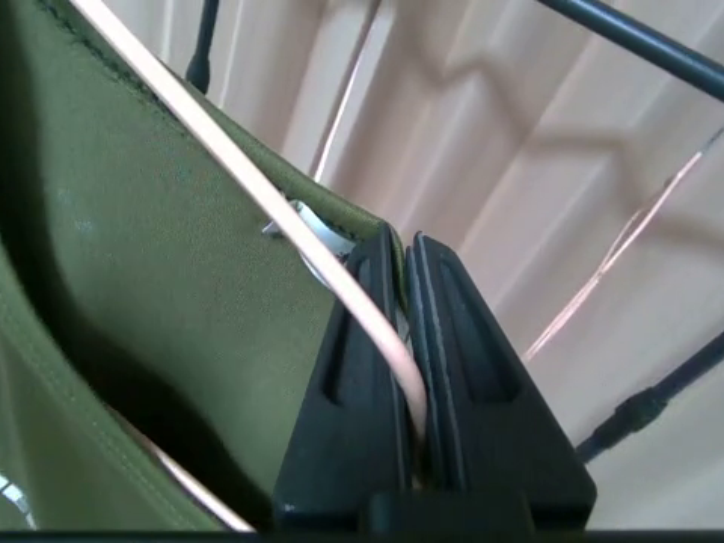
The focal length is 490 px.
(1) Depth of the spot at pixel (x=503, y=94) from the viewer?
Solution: Somewhere near 67 cm.
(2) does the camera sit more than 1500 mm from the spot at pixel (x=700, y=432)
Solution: No
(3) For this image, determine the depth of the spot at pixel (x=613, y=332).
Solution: Approximately 77 cm.
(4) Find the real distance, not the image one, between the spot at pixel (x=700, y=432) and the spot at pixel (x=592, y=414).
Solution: It's about 16 cm.
